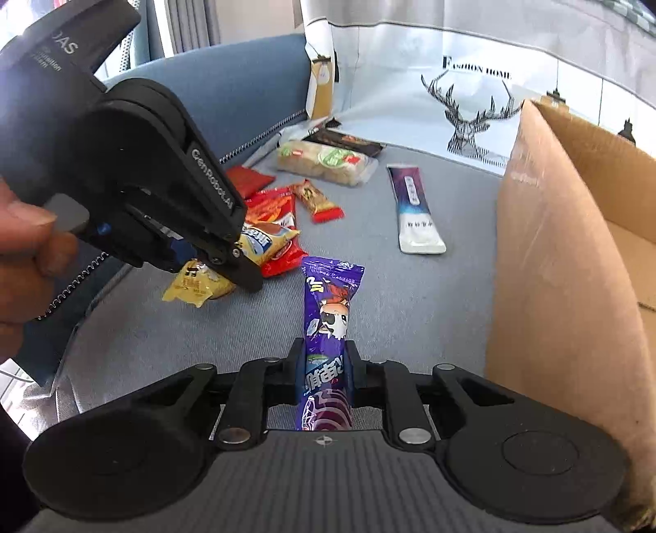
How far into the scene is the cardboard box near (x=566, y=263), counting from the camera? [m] It's roughly 0.098 meters from the lens.
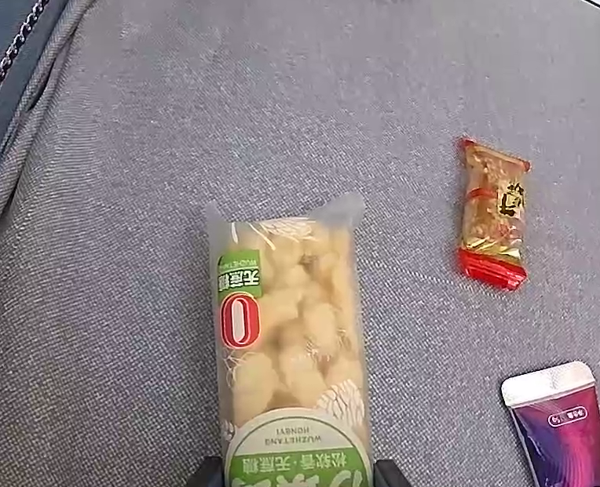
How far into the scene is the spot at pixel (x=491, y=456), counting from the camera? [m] It's roughly 0.181 meters from the lens.
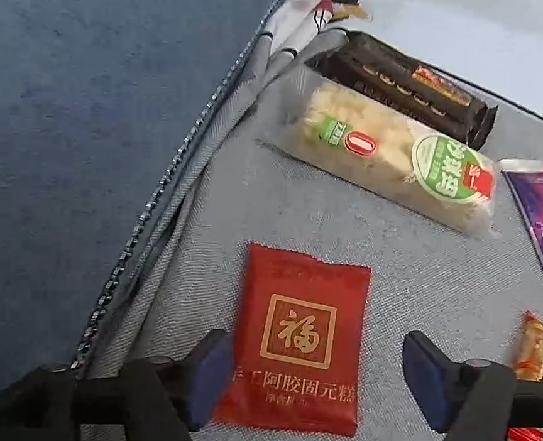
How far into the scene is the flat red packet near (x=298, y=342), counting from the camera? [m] It's roughly 0.186 meters from the lens.
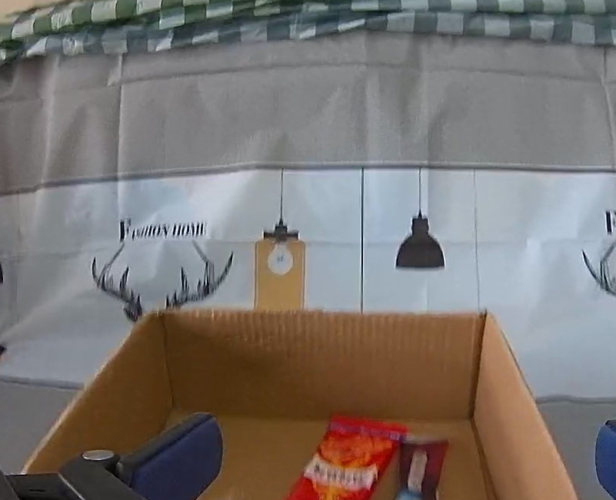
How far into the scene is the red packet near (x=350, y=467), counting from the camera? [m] It's roughly 0.399 meters from the lens.
